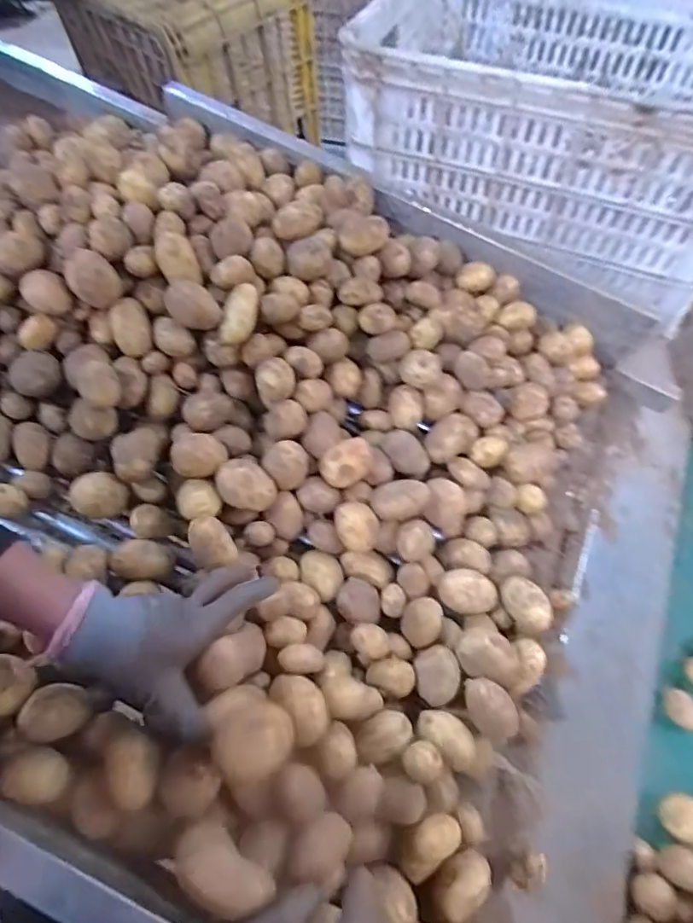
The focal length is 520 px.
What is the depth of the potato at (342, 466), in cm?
55.2
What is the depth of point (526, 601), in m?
0.537
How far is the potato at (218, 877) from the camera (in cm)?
34.6
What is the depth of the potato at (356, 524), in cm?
54.4
